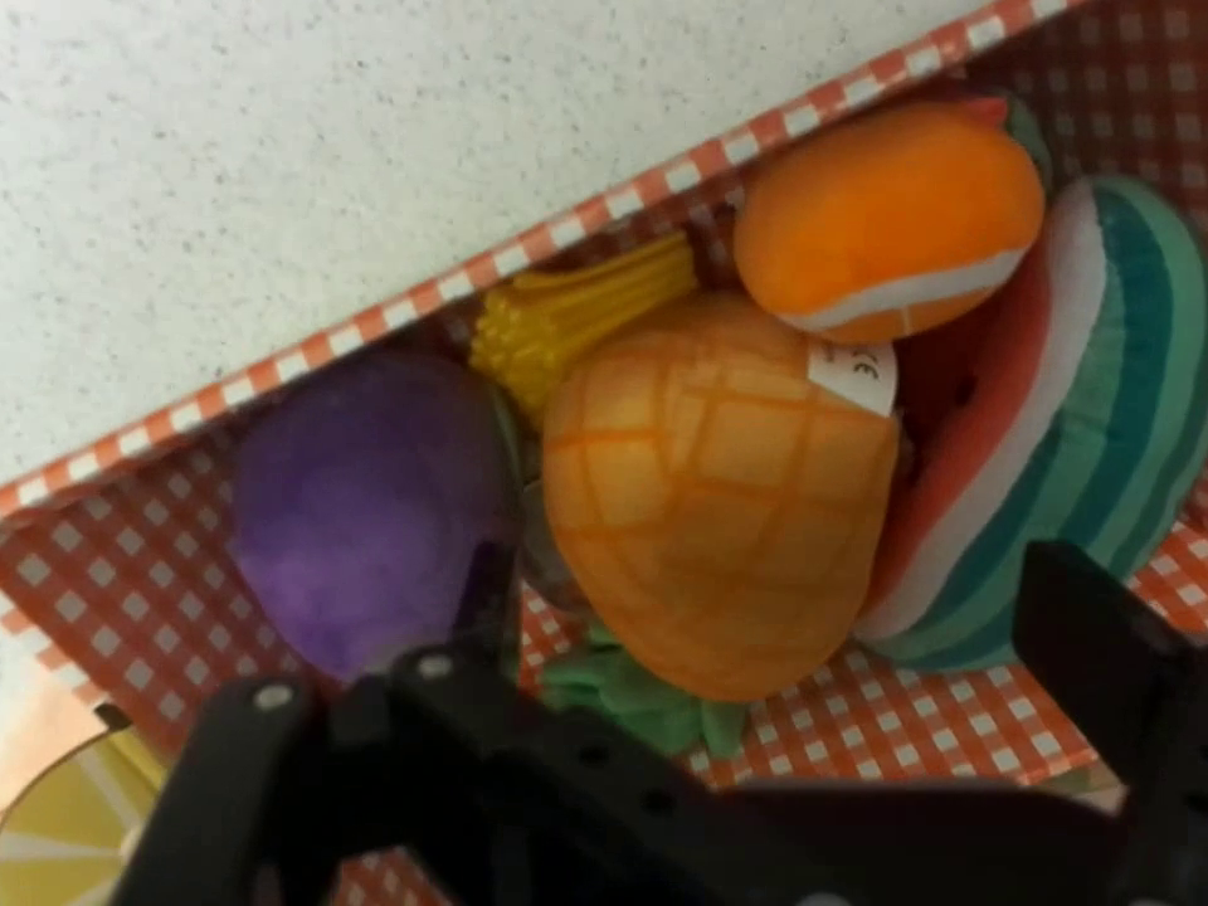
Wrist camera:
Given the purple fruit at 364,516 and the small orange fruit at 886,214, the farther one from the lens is the purple fruit.
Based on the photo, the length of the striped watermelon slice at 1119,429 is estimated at 0.114m.
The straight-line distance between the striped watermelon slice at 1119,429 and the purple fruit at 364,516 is 0.158m.
